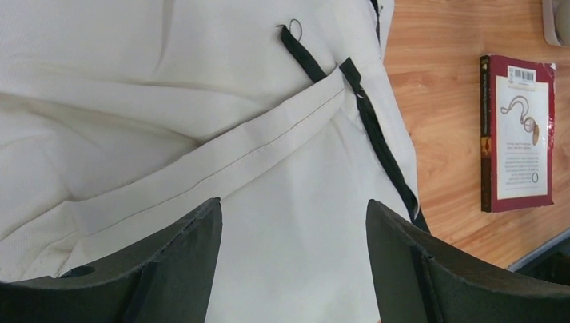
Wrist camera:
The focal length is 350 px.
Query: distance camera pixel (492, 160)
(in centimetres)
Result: 41.6 cm
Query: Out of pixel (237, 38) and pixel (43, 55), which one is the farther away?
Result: Pixel (237, 38)
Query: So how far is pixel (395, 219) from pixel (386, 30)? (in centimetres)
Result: 27.5 cm
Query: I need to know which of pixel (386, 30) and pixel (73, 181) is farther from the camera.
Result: Pixel (386, 30)
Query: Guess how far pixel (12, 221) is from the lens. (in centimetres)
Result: 19.0 cm
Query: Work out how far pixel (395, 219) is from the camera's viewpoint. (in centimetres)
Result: 11.9 cm
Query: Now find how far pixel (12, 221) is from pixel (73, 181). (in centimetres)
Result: 3.5 cm
